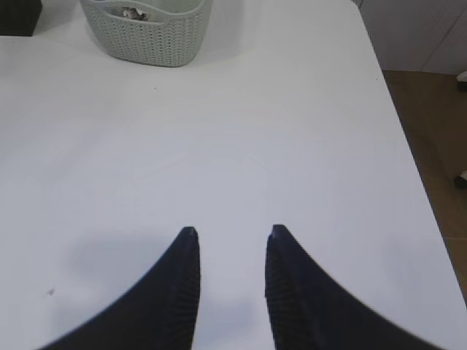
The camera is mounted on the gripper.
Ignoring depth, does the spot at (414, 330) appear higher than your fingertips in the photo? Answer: no
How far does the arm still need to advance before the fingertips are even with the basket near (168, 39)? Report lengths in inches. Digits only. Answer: 13.9
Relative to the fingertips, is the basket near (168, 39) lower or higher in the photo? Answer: higher
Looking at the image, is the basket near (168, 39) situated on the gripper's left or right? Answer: left
